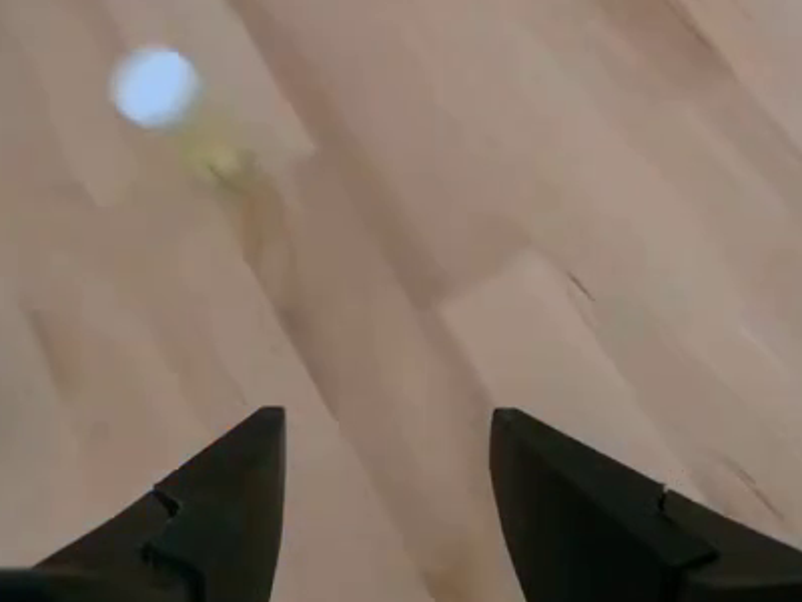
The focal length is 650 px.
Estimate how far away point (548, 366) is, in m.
0.226
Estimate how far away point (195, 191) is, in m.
0.269
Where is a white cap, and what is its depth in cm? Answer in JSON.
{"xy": [153, 77], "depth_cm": 20.8}
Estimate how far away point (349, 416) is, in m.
0.235
